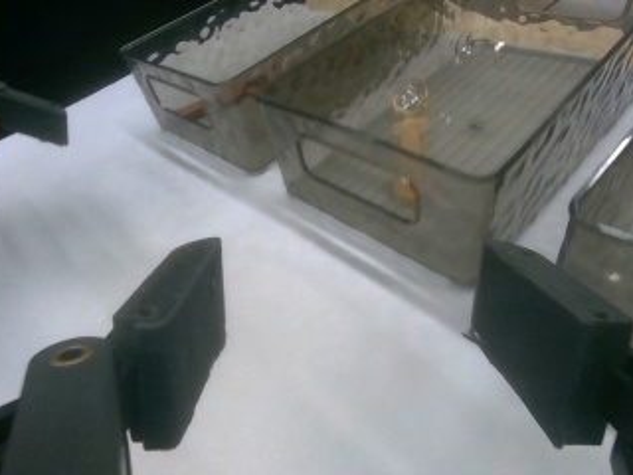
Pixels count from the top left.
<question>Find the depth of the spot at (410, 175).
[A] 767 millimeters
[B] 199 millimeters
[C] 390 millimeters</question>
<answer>B</answer>
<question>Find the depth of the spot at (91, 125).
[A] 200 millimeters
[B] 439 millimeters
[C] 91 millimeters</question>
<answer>B</answer>
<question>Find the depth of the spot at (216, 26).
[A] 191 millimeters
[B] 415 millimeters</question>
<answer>B</answer>
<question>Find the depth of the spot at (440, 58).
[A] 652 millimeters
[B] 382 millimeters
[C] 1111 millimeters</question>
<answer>B</answer>
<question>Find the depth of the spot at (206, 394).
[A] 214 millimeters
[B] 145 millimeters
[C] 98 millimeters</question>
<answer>A</answer>
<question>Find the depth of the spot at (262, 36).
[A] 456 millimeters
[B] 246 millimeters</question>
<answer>A</answer>
